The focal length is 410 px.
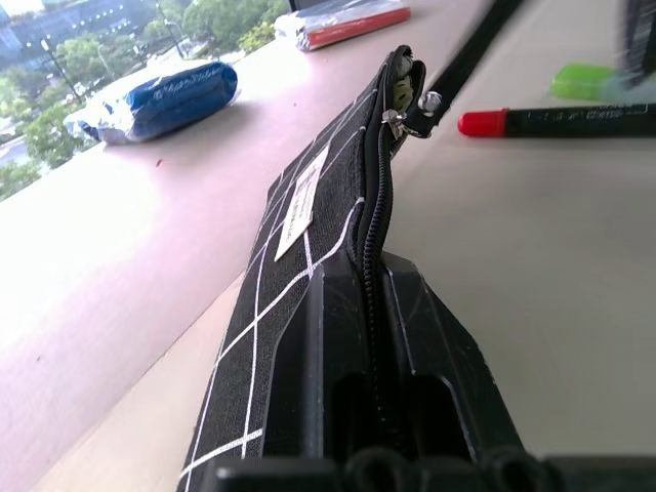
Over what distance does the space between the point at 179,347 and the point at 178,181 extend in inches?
7.31

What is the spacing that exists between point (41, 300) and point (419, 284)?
10.72 inches

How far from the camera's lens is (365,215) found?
10.1 centimetres

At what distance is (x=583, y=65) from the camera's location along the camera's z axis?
0.908ft

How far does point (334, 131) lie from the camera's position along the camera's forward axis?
16.6 cm

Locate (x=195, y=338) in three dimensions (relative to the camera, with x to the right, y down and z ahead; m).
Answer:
(-0.066, 0.046, 0.199)

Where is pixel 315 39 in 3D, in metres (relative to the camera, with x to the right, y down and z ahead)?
(-0.018, -0.278, 0.536)

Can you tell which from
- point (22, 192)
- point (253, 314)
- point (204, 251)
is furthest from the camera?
point (22, 192)

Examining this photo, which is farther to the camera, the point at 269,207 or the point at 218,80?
the point at 218,80

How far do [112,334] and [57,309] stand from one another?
5.9cm

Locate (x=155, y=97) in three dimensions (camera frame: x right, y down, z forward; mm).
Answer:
(-176, -151, 406)

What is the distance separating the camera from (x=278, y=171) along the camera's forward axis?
306 millimetres

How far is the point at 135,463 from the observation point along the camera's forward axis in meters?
0.156

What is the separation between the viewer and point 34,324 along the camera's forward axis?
23.9 centimetres

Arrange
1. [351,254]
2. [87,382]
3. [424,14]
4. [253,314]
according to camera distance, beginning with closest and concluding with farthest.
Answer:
[351,254] < [253,314] < [87,382] < [424,14]

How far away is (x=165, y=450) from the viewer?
0.518 ft

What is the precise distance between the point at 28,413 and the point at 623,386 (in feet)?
0.819

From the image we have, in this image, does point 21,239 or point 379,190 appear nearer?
point 379,190

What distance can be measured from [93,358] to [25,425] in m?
0.039

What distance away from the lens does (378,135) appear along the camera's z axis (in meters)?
0.126

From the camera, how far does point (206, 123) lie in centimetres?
43.4

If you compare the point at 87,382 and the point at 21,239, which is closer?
the point at 87,382

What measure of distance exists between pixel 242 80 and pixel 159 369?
433 mm
